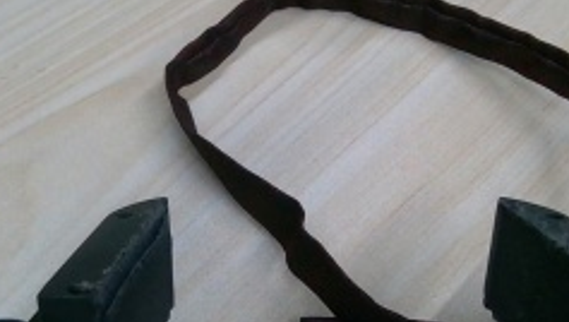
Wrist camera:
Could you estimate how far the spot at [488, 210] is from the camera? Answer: About 15.8 centimetres
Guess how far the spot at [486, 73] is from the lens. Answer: About 18.5 centimetres
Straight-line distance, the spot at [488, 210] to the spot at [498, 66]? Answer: About 5.9 centimetres
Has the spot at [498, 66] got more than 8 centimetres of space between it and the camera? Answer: Yes
